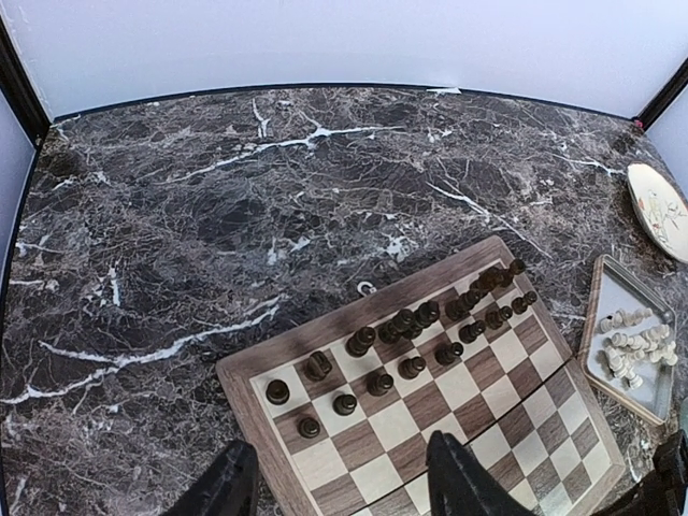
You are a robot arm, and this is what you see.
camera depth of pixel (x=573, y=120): 525 millimeters
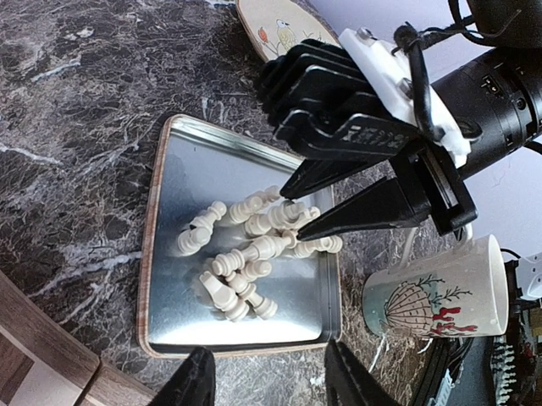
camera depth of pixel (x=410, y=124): 81 millimeters
